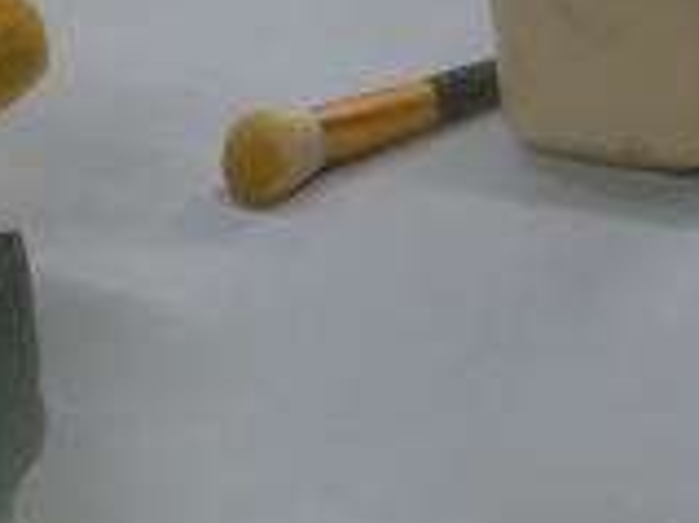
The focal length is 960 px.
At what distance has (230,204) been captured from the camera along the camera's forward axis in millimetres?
318

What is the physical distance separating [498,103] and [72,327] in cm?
17.1

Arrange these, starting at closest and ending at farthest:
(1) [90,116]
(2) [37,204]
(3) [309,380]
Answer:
(3) [309,380], (2) [37,204], (1) [90,116]

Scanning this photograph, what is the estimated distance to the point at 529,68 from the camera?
0.291 meters

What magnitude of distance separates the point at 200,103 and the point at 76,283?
0.122m

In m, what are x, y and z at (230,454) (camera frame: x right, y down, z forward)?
(-0.027, 0.043, 0.222)

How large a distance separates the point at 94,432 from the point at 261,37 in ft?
0.838

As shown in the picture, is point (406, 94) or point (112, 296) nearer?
point (112, 296)

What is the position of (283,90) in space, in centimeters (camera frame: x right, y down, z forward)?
(-2.7, -7.0, 38.9)

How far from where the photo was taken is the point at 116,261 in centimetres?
29.9

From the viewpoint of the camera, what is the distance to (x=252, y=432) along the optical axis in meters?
0.227

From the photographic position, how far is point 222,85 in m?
0.405

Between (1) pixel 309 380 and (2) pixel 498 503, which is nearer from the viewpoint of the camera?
(2) pixel 498 503

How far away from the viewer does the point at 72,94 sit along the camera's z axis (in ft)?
1.376

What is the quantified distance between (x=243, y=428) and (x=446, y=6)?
27.7 centimetres

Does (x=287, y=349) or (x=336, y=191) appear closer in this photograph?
(x=287, y=349)

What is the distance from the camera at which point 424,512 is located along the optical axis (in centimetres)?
19.9

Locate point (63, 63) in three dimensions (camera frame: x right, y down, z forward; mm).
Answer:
(-134, -94, 453)

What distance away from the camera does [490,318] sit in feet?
0.811

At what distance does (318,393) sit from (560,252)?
81 millimetres

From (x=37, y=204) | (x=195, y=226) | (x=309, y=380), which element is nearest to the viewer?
(x=309, y=380)

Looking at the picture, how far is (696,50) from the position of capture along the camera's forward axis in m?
0.259

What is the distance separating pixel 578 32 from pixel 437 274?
0.083 m
